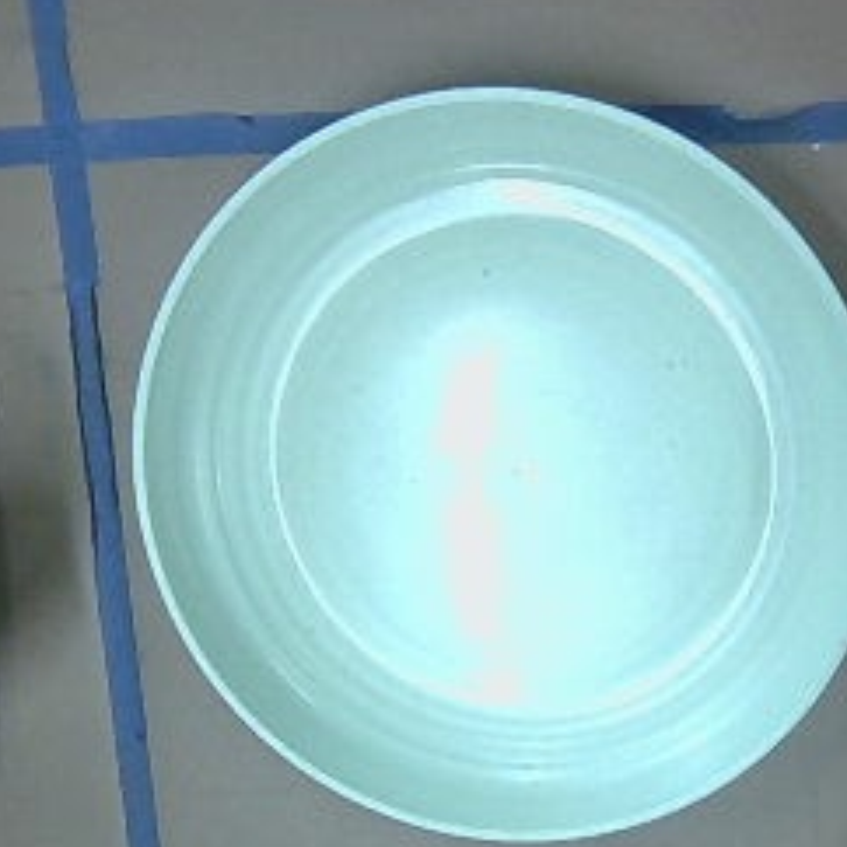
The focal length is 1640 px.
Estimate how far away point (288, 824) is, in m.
0.49
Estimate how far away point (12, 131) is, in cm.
43.4
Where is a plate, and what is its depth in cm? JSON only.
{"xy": [512, 421], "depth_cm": 43.7}
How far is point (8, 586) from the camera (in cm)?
47.4
